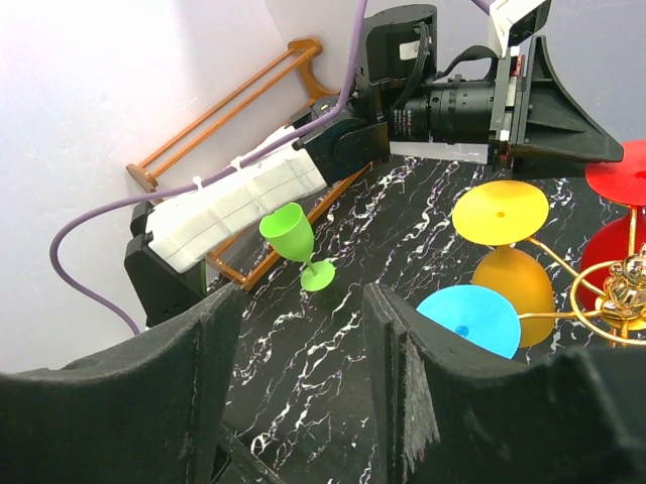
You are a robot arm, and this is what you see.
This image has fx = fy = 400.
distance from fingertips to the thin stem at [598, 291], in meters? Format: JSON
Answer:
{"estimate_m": 0.228}
